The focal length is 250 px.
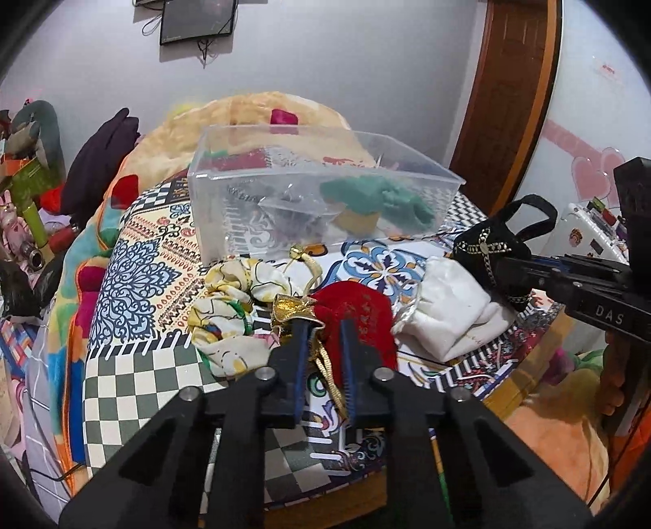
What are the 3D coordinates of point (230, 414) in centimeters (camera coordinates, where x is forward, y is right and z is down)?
(5.7, -2.7, 4.3)

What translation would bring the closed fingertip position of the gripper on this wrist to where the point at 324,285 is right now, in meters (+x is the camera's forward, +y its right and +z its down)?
(0.057, -0.001, -0.018)

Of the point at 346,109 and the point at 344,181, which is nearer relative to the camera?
the point at 344,181

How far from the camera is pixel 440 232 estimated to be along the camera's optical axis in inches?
10.89

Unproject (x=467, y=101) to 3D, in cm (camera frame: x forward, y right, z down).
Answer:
(159.2, 124.3, -142.0)

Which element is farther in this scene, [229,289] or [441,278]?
[441,278]

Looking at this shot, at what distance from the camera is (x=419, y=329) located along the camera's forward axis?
0.458ft

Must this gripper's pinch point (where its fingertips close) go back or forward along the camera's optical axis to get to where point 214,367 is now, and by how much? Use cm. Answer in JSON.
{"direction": "back", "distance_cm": 2.2}

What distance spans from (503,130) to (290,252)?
2.097 meters

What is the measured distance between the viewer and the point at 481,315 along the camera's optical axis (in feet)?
0.492

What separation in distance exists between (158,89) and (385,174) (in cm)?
148.4

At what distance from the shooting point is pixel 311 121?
66.6 cm

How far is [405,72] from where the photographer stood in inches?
52.85

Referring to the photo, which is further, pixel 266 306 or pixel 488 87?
pixel 488 87

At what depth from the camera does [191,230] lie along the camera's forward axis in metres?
0.210

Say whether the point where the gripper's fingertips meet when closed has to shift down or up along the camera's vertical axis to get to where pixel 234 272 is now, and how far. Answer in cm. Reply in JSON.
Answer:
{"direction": "up", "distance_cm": 2.9}

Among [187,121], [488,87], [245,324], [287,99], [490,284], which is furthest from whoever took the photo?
[488,87]

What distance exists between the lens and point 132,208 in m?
0.240

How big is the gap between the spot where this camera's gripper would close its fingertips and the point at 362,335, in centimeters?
2.1

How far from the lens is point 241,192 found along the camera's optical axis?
0.153 meters

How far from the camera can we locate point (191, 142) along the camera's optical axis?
531 millimetres

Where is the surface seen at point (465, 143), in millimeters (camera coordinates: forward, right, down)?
(1790, 1241, -1058)

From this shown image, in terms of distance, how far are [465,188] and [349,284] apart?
2.266 metres

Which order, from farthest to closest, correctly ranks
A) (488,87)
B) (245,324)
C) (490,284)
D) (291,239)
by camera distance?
(488,87) → (291,239) → (490,284) → (245,324)

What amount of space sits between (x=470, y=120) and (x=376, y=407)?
238.2cm

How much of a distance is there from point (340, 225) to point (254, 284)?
91 millimetres

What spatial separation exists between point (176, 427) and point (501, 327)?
0.204 meters
